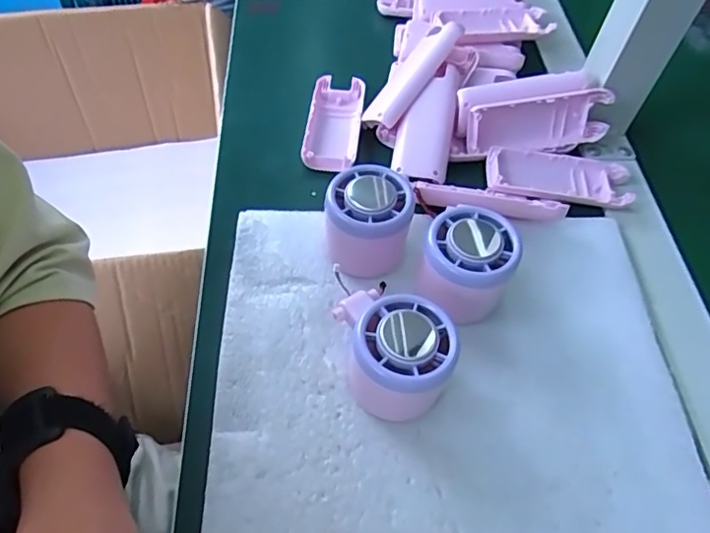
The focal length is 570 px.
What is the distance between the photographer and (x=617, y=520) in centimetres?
31.2

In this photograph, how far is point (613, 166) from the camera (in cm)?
47.2

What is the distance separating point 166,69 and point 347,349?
645mm

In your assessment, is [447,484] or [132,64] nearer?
[447,484]

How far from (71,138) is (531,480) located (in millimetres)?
854

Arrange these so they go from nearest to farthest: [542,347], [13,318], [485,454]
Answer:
1. [13,318]
2. [485,454]
3. [542,347]

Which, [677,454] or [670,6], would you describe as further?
[670,6]

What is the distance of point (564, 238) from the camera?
42.8 centimetres

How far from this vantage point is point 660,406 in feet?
1.16

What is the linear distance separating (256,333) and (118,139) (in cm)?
68.7

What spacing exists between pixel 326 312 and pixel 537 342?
0.13 m

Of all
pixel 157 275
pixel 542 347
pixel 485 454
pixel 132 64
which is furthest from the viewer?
pixel 132 64

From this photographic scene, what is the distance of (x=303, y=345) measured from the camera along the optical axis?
35.5 centimetres

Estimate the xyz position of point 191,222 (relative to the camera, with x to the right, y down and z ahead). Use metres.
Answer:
(-0.284, -0.077, 0.954)

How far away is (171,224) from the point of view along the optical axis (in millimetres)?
948

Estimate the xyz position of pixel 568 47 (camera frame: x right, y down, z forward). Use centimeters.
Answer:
(21.3, -22.1, 60.7)

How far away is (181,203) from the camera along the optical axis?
0.95m

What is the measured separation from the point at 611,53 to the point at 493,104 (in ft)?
0.32

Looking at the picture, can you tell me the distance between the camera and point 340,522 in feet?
0.97

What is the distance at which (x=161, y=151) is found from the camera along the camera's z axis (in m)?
0.93

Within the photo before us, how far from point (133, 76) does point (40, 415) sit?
71.3cm

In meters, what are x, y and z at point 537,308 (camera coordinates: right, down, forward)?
(0.117, 0.028, 0.385)
